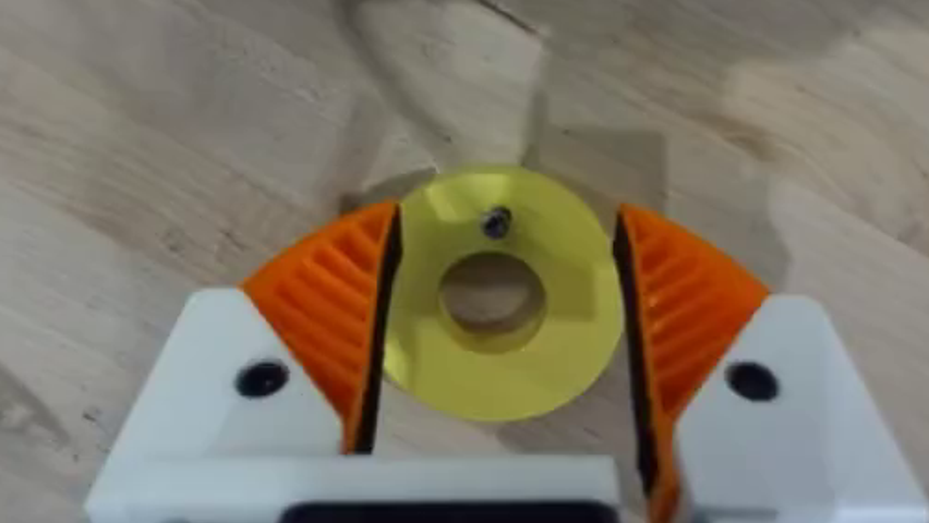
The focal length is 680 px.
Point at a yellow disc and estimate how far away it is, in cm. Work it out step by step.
Pixel: (486, 376)
Edges: (496, 420), (519, 169)
Span in the image = √((519 - 496)² + (420 - 169)²) = 252 px
Actual span ≈ 8.9 cm
Depth = focal length · actual span / span in the image = 680 · 8.9 / 252 = 24.0 cm
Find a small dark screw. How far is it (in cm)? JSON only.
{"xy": [499, 218], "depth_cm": 22.1}
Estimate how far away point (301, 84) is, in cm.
23.0
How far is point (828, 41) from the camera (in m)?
0.22
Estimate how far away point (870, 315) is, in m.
0.24
